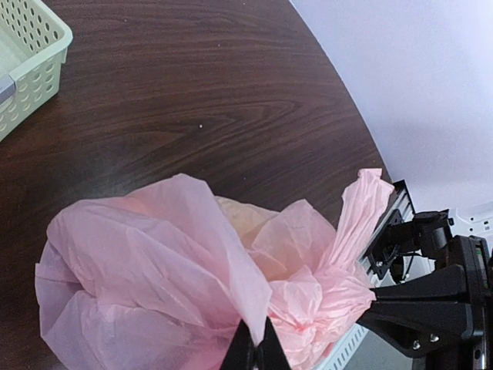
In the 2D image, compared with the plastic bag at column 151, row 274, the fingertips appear lower.
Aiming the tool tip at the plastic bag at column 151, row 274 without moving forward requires 4.8 centimetres to the left and 0.7 centimetres up.
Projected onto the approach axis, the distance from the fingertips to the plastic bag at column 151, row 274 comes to 2.1 centimetres.
